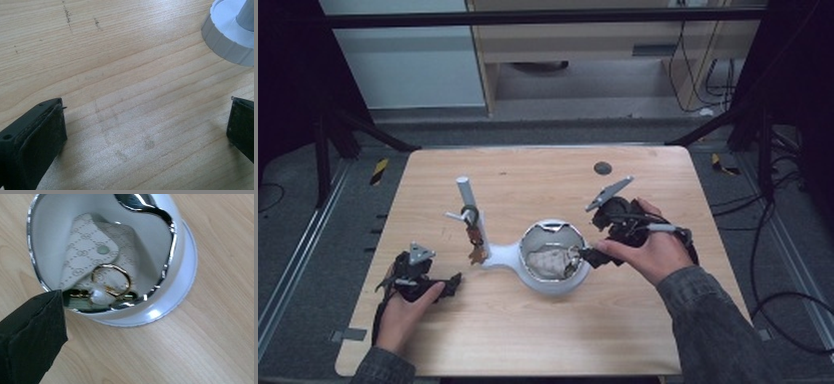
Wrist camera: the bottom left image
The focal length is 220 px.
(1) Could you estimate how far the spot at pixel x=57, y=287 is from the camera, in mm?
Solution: 191 millimeters.
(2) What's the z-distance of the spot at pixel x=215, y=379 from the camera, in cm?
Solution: 23.3 centimeters.
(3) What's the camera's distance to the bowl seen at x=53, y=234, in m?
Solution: 0.215 meters.
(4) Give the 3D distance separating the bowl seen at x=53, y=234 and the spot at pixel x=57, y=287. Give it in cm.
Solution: 5.7 centimeters.
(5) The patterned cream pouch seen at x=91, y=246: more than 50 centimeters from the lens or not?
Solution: No.
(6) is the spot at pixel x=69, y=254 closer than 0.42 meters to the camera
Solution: Yes.
